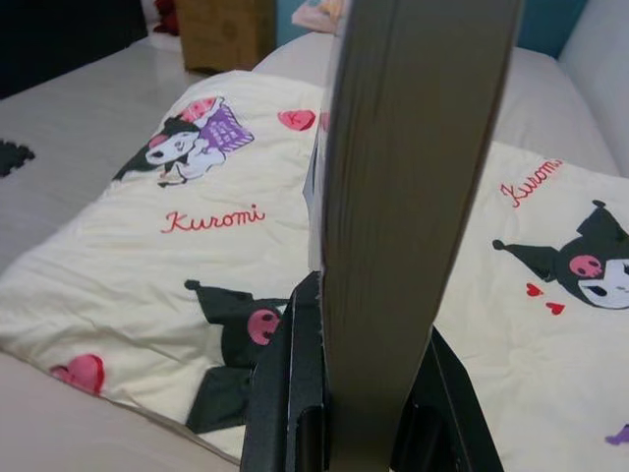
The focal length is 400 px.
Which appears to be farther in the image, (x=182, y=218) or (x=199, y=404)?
(x=182, y=218)

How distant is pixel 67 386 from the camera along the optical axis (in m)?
0.448

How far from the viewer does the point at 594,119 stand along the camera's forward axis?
1.001 metres

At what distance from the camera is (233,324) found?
0.461 meters

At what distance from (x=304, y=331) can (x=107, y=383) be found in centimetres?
44.6

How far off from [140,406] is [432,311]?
1.483 ft

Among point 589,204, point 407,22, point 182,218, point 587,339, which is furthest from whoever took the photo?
point 589,204

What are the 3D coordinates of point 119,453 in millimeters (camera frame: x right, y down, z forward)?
(-200, 217, 409)

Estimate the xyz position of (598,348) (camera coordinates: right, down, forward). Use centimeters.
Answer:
(33.2, 13.2, 48.6)

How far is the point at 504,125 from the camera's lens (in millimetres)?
882

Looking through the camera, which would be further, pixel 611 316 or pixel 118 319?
pixel 611 316

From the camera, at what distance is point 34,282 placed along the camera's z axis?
0.494 m

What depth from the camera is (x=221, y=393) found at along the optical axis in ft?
1.432

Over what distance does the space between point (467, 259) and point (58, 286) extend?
533 millimetres

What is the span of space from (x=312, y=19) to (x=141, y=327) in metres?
1.182

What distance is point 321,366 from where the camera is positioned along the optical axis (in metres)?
0.069

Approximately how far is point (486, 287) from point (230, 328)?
1.115 ft

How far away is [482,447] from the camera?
0.061 meters

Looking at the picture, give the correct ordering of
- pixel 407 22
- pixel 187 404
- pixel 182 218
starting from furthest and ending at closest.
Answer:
pixel 182 218
pixel 187 404
pixel 407 22

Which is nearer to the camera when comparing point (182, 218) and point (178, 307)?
point (178, 307)

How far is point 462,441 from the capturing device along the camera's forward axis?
0.201 feet

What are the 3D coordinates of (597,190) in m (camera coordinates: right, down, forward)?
(0.454, -0.077, 0.664)

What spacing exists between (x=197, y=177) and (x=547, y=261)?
53.9cm
